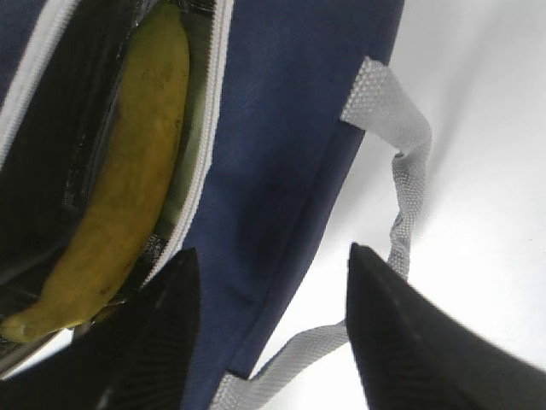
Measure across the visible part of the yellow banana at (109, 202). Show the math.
Real span ~ 18.0 cm
Edges: (52, 330), (185, 37)
Apparent span = sqrt((185 - 52)**2 + (330 - 37)**2) = 322 px
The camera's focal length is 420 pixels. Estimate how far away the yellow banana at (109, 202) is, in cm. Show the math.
Distance from the camera = focal length * real span / apparent span = 420 * 18.0 / 322 = 23.5 cm
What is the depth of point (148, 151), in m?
0.253
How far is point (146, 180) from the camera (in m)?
0.252
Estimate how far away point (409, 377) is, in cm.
7.4
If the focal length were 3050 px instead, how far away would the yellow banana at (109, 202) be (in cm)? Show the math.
Distance from the camera = focal length * real span / apparent span = 3050 * 18.0 / 322 = 170.5 cm
